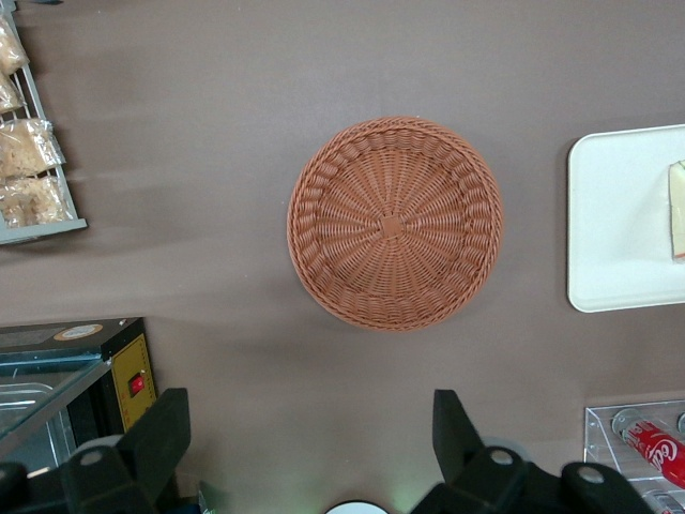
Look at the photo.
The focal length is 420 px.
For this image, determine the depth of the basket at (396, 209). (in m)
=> 0.598 metres
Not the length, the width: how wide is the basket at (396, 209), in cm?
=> 28.6 centimetres
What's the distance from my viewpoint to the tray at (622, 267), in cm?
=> 62.6 centimetres
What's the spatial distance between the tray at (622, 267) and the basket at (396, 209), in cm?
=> 35.8 centimetres
